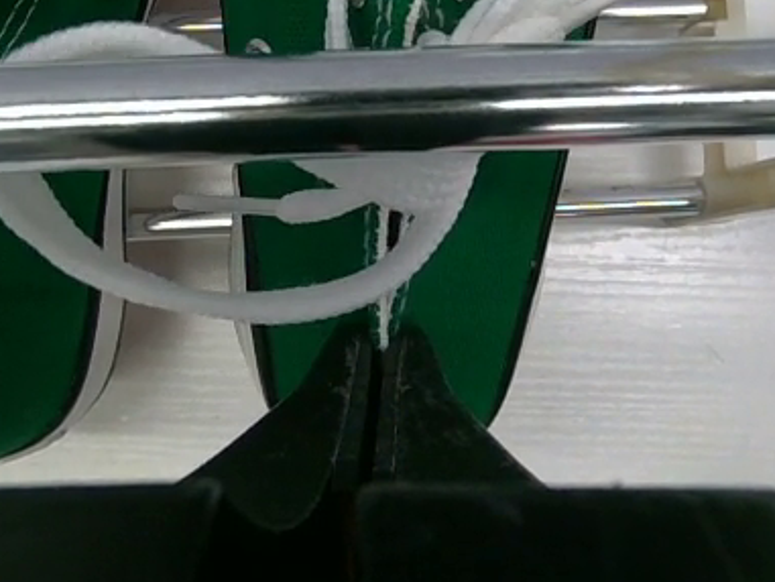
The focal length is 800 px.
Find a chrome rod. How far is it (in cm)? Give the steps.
Position in the image: (552, 96)
Endpoints: (406, 51), (410, 148)
Apparent size = √((410 − 406)² + (148 − 51)²) = 97 px
True size ≈ 1.1 cm
Distance = focal length × true size ÷ apparent size = 800 × 1.1 ÷ 97 = 9.1 cm
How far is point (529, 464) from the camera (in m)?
0.261
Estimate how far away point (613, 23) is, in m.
0.249
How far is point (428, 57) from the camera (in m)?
0.094
